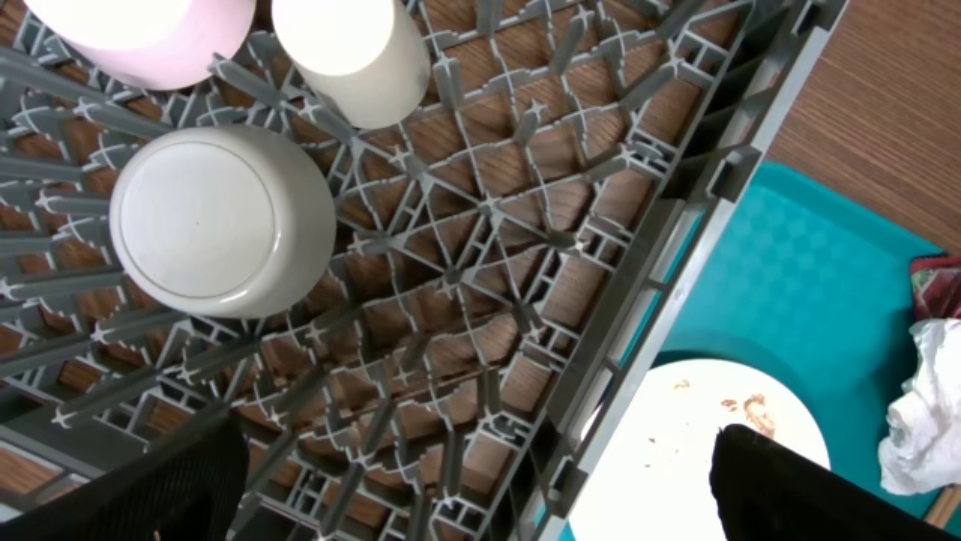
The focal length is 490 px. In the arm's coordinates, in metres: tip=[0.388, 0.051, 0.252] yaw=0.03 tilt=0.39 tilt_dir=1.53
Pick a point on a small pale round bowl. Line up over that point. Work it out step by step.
Small pale round bowl: pixel (221, 202)
Going straight down, the gripper lands at: (470, 294)
Offset right in the picture ≈ -0.128 m
Offset up in the picture ≈ 0.058 m
Picture right, in the arm's axes = (cos(yaw), sin(yaw)) = (cos(0.03), sin(0.03)) = (1.000, 0.030)
Picture up, in the arm's axes = (-sin(yaw), cos(yaw)) = (-0.030, 1.000)
Move = offset right × picture right + offset up × picture up = -0.128 × (1.000, 0.030) + 0.058 × (-0.030, 1.000) = (-0.130, 0.054) m
Target = tip + move = (0.388, 0.051) + (-0.130, 0.054) = (0.258, 0.105) m
Length of the move = √((-0.130)² + 0.054²) = 0.141 m
Lined up before the move (within 0.02 m)? 0.141 ≥ 0.02, so no
